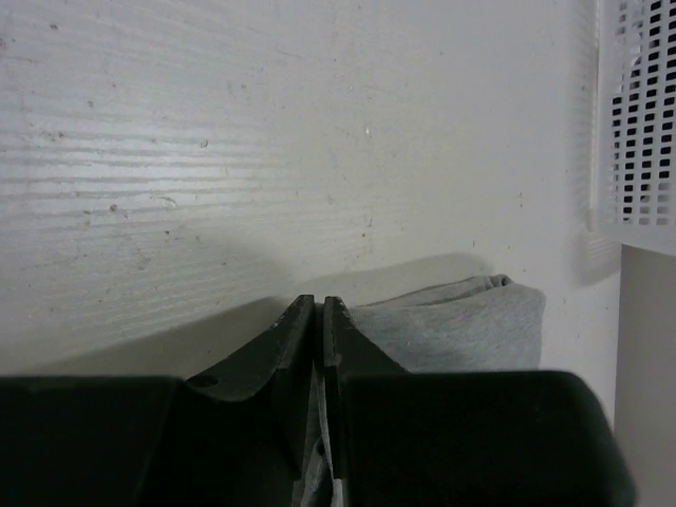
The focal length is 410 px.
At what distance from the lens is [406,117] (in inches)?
7.83

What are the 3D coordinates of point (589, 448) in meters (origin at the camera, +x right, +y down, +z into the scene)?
(0.019, 0.014, 0.030)

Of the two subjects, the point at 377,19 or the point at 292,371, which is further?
the point at 377,19

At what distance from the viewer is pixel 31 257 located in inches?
3.93

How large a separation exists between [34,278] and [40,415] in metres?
0.09

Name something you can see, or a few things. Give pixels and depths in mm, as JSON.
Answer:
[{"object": "basket", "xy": [634, 127], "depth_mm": 388}, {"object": "clothes", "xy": [454, 317], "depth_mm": 214}]

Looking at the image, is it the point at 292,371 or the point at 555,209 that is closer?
the point at 292,371

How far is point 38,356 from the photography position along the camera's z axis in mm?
102

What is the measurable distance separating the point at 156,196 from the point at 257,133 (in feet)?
0.14

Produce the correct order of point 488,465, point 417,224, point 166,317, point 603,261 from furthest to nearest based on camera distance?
1. point 603,261
2. point 417,224
3. point 166,317
4. point 488,465

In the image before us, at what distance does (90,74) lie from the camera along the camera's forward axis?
10.6cm

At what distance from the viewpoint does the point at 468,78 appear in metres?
0.24

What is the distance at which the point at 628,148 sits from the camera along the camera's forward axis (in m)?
0.39

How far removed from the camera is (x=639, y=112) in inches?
15.07

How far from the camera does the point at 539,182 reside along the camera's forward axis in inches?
12.69

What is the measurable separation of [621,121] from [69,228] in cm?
47.5

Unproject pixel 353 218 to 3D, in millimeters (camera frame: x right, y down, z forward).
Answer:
(10, -18, 178)

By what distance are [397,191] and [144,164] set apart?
11.8 centimetres
